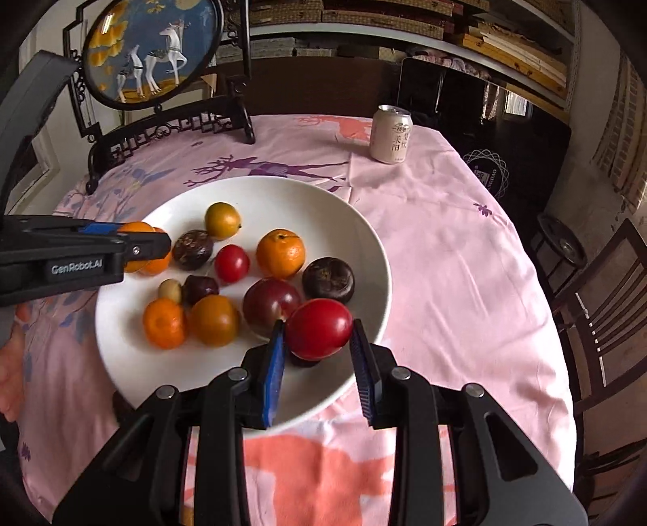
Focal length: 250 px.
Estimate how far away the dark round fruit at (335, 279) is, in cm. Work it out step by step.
True size ≈ 3.9 cm
Opposite edges: (302, 275), (354, 282)
Apparent size = √((354 − 302)² + (282 − 275)²) = 52 px
Depth = focal length × true size ÷ apparent size = 250 × 3.9 ÷ 52 = 18.8 cm
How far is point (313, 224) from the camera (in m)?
0.244
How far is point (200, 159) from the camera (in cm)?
37.2
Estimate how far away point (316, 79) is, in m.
0.861
